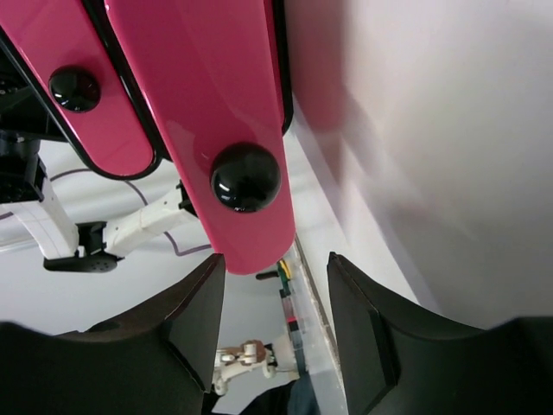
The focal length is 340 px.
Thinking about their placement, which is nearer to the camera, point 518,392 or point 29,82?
point 518,392

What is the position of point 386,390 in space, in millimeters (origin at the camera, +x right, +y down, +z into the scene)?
(22, 37, 71)

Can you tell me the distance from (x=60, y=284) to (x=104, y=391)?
140.6 cm

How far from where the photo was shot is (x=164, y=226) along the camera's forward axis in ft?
2.15

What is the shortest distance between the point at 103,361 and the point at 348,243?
18.9 cm

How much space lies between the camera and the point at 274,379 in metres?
1.23

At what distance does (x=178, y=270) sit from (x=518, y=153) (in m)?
1.33

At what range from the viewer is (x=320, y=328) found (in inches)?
17.02

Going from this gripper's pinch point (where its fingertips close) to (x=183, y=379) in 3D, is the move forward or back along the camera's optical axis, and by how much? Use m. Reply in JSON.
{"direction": "back", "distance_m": 0.066}

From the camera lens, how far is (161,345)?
6.7 cm

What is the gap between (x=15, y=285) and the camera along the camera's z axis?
3.797 feet

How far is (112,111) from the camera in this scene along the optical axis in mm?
251

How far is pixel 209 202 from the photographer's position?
0.525 ft

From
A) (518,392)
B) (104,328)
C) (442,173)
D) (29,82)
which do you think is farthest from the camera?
(29,82)

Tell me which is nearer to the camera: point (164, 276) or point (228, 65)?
point (228, 65)

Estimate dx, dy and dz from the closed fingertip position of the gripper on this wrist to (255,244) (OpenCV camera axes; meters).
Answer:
(-0.013, -0.003, 0.042)

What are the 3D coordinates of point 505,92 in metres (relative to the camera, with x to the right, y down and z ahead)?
(0.047, -0.025, 0.070)

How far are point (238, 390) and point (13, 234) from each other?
920 mm

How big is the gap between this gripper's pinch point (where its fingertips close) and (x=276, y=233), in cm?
4.5

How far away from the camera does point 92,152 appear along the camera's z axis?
0.27m

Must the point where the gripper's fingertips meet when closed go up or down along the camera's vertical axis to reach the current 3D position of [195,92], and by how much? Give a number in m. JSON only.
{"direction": "up", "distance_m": 0.064}

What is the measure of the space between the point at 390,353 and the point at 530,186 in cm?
4.5

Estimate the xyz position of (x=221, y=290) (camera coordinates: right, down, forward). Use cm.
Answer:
(-2.5, 3.2, 13.8)

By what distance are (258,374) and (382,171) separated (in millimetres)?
1268

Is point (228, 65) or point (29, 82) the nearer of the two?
point (228, 65)

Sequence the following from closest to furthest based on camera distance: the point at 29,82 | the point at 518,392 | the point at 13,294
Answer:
the point at 518,392
the point at 29,82
the point at 13,294

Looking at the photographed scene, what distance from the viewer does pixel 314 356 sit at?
0.67m
